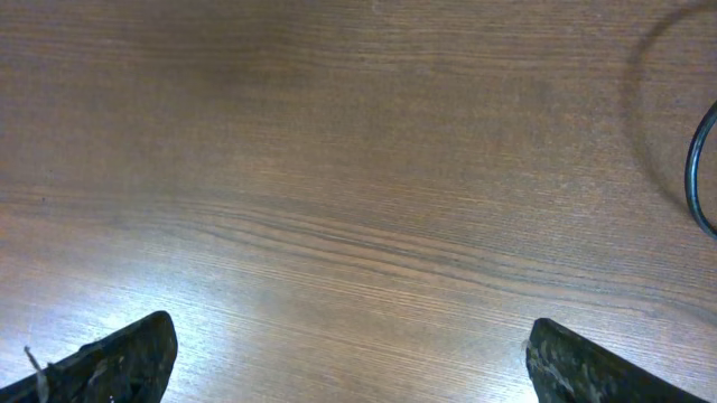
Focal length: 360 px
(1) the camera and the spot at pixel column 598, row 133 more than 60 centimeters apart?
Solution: no
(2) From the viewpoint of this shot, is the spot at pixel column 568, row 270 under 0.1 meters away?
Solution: no
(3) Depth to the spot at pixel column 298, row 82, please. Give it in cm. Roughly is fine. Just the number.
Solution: 33
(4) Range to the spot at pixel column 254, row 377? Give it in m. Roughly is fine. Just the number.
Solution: 0.34
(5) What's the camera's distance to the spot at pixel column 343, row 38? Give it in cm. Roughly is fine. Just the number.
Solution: 32
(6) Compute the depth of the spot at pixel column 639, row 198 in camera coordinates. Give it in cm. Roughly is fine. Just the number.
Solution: 27
